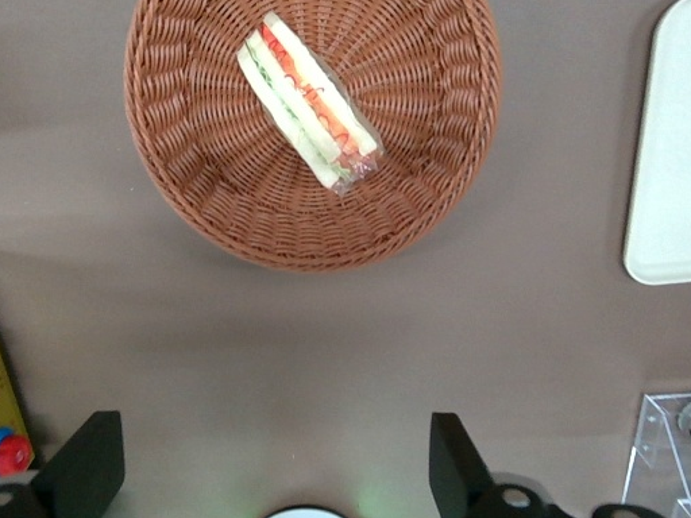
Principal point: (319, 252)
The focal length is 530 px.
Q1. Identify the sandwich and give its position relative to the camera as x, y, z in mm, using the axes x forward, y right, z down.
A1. (371, -9, -104)

